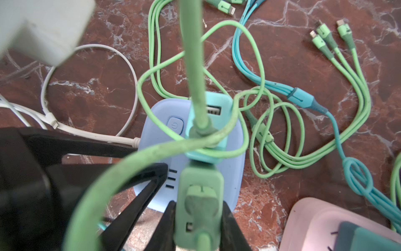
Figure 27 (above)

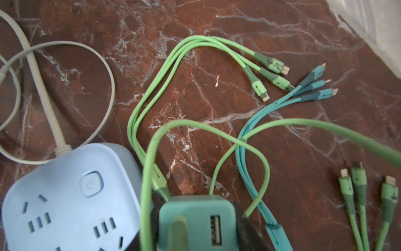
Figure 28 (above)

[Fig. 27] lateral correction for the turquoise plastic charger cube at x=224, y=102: right
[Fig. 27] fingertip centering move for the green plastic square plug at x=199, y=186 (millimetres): right by 3 / up by 25
